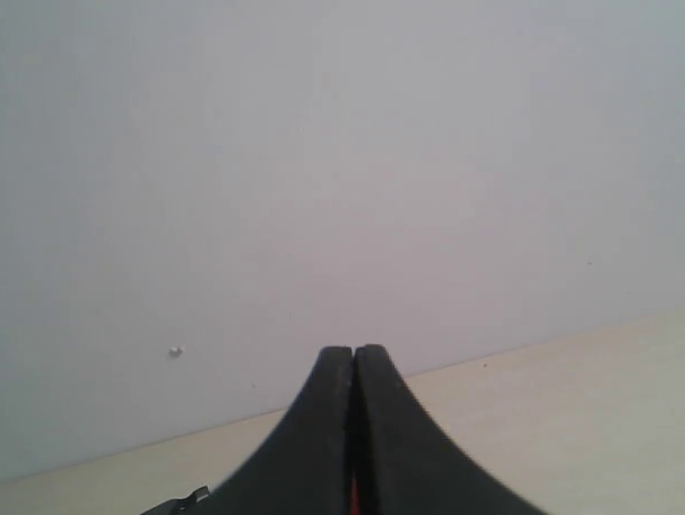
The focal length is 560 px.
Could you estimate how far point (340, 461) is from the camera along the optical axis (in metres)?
0.077

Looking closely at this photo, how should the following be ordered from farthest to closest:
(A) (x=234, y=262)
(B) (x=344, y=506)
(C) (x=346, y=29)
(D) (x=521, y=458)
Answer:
(A) (x=234, y=262) > (C) (x=346, y=29) > (D) (x=521, y=458) > (B) (x=344, y=506)

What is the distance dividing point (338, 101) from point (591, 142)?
0.277 meters

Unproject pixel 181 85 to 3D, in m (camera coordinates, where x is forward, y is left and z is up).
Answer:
(0.640, 0.186, 0.199)

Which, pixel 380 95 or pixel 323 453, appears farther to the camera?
pixel 380 95

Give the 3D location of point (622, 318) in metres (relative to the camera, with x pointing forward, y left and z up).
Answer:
(0.653, -0.325, -0.070)

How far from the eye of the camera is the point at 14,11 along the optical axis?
64.2cm

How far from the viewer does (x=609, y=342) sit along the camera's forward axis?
0.624 m

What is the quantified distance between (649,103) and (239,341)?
1.827 ft

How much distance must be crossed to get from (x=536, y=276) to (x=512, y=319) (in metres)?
0.061

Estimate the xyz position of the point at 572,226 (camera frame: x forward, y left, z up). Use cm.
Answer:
(62.8, -25.9, 3.5)

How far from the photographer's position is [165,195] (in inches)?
27.20

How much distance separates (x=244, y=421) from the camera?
783 millimetres

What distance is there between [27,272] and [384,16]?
1.869ft

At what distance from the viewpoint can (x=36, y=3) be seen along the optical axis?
2.083 ft

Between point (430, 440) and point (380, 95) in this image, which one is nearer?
point (430, 440)

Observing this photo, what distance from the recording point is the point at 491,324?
2.238 ft

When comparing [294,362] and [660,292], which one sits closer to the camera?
[660,292]

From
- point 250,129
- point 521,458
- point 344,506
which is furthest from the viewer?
point 250,129

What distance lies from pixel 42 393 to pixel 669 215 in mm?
848

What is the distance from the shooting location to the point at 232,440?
74.0 cm

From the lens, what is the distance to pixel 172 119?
2.152 ft

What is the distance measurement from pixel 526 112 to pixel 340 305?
31.5cm
